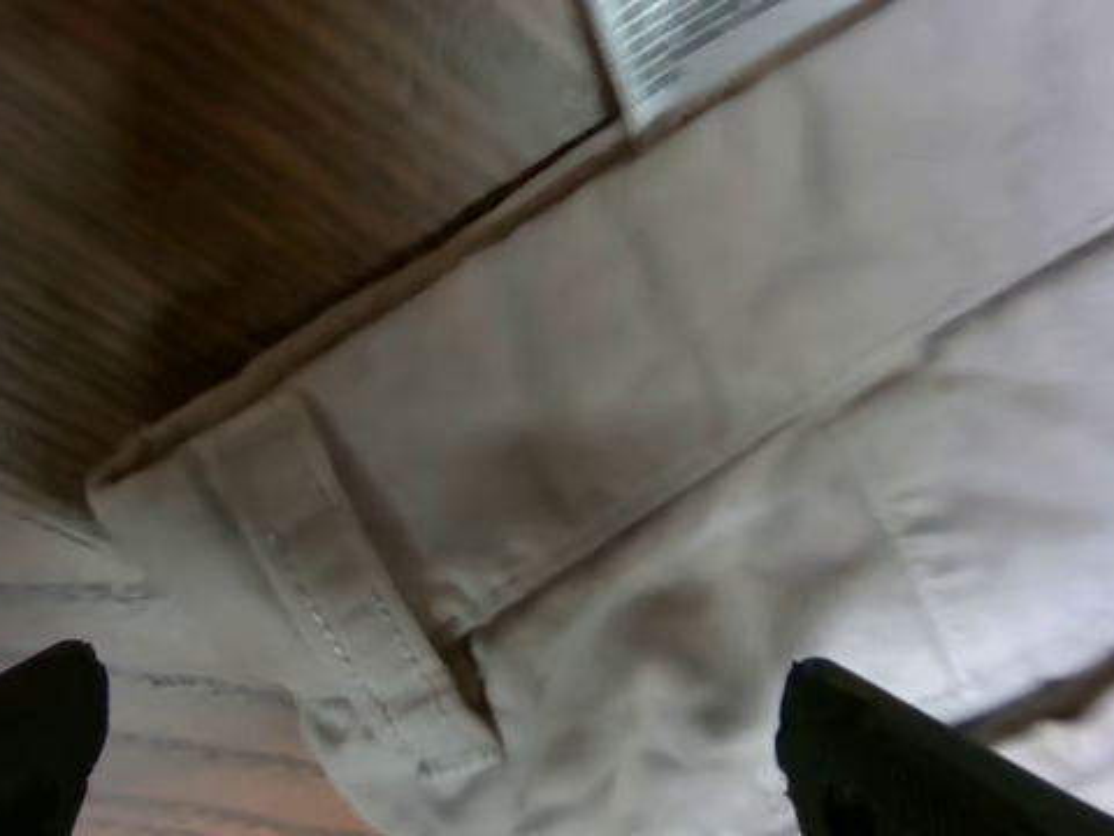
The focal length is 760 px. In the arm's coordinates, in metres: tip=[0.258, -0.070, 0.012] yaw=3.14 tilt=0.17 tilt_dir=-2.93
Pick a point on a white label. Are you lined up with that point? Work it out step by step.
White label: pixel (702, 35)
Going straight down, the gripper lands at: (423, 602)
Offset right in the image ≈ 0.036 m
Offset up in the image ≈ 0.075 m
Image right, in the arm's axes = (cos(yaw), sin(yaw)) = (cos(3.14), sin(3.14)) = (-1.000, 0.002)
Image up, in the arm's axes = (-sin(yaw), cos(yaw)) = (-0.002, -1.000)
Move = offset right × image right + offset up × image up = 0.036 × (-1.000, 0.002) + 0.075 × (-0.002, -1.000) = (-0.036, -0.075) m
Goal = tip + move = (0.258, -0.070) + (-0.036, -0.075) = (0.222, -0.145) m
Length of the move = √((-0.036)² + (-0.075)²) = 0.083 m
Lined up (within 0.02 m)? 0.083 ≥ 0.02, so no
